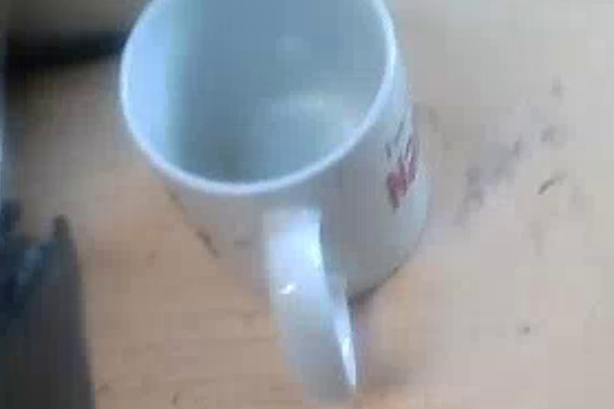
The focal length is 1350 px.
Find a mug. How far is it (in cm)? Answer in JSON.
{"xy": [268, 120], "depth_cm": 45.7}
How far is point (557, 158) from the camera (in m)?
0.469
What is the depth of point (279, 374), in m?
0.439
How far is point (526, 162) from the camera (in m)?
0.470
